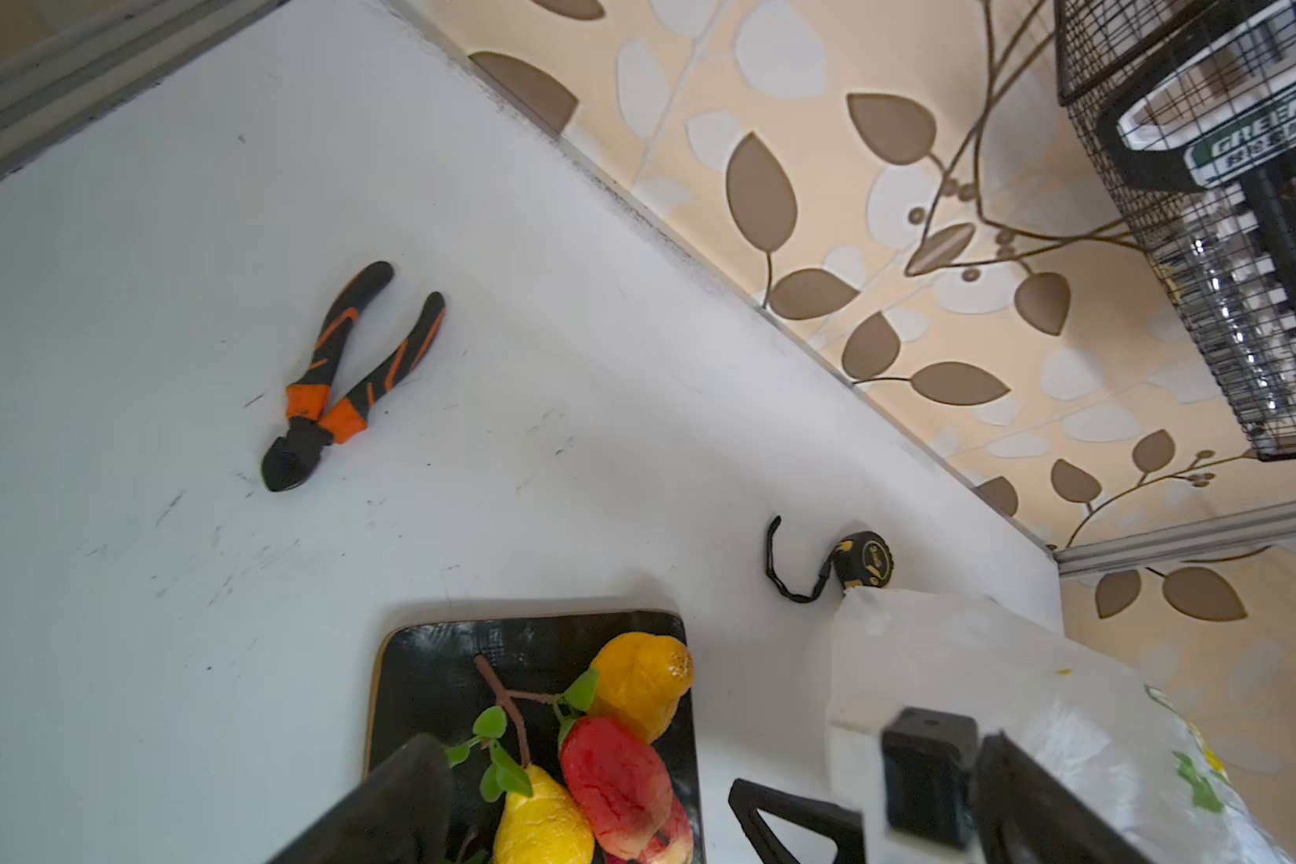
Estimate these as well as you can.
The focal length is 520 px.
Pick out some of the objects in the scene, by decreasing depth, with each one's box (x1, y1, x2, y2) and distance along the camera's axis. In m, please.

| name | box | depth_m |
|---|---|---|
| black tape measure | [766, 515, 893, 603] | 0.529 |
| yellow lemon | [589, 633, 694, 743] | 0.316 |
| orange and black pliers | [261, 261, 446, 492] | 0.300 |

